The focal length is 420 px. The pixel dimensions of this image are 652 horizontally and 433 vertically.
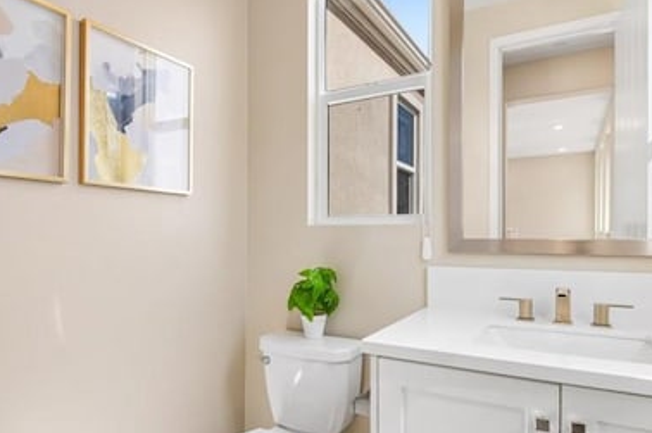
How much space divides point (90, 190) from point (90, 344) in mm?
513

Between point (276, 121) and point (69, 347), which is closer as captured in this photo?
point (69, 347)

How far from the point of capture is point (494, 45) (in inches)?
59.4

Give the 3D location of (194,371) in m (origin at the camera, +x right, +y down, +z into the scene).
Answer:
(-0.55, 0.66, 1.82)

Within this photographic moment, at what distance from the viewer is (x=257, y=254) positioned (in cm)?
208

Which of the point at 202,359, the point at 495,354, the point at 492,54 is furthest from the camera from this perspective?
the point at 202,359

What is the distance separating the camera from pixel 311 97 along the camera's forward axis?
6.40 ft

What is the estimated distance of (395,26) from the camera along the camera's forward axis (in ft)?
5.97

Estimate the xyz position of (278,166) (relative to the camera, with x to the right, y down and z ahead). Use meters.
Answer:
(-0.21, -0.23, 2.02)

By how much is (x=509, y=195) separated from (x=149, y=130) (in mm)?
1354

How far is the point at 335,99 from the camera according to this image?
1.94 meters

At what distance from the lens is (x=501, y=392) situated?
0.93 m

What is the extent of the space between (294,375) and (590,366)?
1065 millimetres

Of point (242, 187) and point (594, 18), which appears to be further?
point (242, 187)

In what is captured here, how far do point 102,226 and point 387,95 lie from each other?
1197 millimetres

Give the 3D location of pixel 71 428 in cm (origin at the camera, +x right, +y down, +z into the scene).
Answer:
(-81, 68, 141)

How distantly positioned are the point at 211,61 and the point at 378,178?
91 centimetres

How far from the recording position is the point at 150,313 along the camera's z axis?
1662 millimetres

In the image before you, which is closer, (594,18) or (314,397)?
(594,18)

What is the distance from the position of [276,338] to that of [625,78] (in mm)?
1548

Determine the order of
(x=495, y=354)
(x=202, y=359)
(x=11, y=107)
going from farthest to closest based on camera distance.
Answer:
(x=202, y=359) > (x=11, y=107) > (x=495, y=354)

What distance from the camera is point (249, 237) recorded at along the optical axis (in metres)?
2.11

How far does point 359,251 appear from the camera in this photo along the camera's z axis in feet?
5.84
